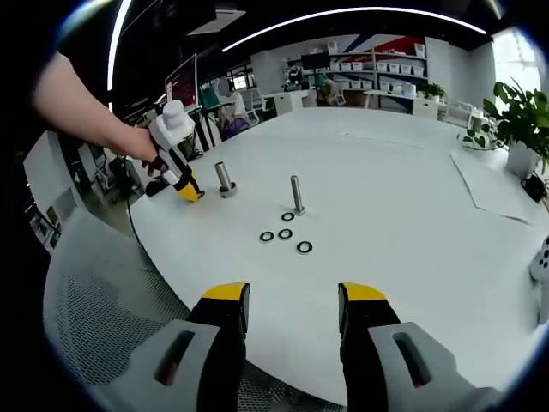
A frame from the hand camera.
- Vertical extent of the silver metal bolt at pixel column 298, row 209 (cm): 5
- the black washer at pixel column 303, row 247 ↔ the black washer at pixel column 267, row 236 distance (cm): 5
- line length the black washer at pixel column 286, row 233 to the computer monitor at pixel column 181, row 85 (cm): 83
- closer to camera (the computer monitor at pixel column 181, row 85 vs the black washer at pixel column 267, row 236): black washer
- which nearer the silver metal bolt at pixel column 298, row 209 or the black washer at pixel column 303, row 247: black washer
